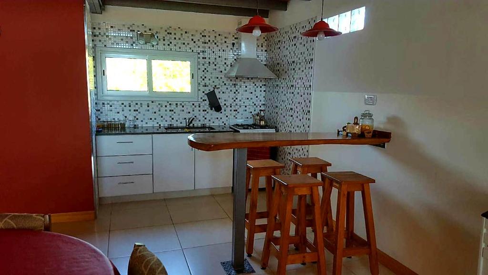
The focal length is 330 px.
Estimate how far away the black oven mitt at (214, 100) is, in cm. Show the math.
Opposite edges: (209, 91), (217, 112)
True size ≈ 32.1 cm
Size in the image = √((217 - 209)² + (112 - 91)²) = 22 px
Distance from the camera = focal length · true size / size in the image = 330 · 32.1 / 22 = 481.5 cm
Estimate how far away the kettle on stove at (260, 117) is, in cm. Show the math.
Opposite edges: (260, 109), (260, 126)
True size ≈ 24.5 cm
Size in the image = 126 - 109 = 17 px
Distance from the camera = focal length · true size / size in the image = 330 · 24.5 / 17 = 475.6 cm
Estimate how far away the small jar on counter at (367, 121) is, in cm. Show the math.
Opposite edges: (366, 109), (366, 136)
True size ≈ 21.2 cm
Size in the image = 136 - 109 = 27 px
Distance from the camera = focal length · true size / size in the image = 330 · 21.2 / 27 = 259.1 cm
